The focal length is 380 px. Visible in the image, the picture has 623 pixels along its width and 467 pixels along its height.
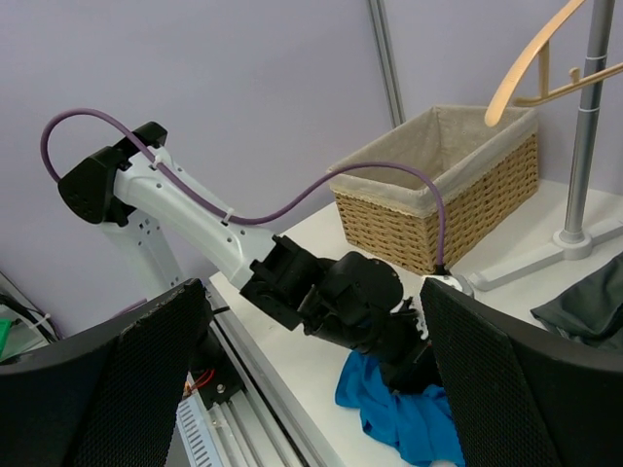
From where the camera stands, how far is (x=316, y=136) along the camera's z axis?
99.3cm

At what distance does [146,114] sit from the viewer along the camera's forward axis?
77.5 cm

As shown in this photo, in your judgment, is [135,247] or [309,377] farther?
[309,377]

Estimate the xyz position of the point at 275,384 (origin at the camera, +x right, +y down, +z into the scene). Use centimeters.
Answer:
(-6.3, 23.4, 60.5)

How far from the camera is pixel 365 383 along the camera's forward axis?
20.03 inches

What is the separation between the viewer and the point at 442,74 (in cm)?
90.0

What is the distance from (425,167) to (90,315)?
85.4 cm

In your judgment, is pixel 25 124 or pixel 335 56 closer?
pixel 25 124

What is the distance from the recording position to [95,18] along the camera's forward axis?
0.681 meters

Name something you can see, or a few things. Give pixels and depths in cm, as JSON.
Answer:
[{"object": "basket", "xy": [438, 214], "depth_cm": 62.5}, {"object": "t-shirt", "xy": [399, 418], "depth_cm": 42.2}]

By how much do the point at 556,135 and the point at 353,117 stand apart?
0.483 m

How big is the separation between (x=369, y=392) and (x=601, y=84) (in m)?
0.487

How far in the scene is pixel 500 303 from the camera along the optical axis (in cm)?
59.8

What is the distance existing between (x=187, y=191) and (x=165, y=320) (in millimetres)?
322

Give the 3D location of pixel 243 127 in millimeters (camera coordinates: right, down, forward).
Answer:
(-167, -256, 888)

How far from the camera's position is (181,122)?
813mm

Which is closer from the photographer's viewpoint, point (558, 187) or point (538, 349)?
point (538, 349)

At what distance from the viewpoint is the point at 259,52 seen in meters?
0.846
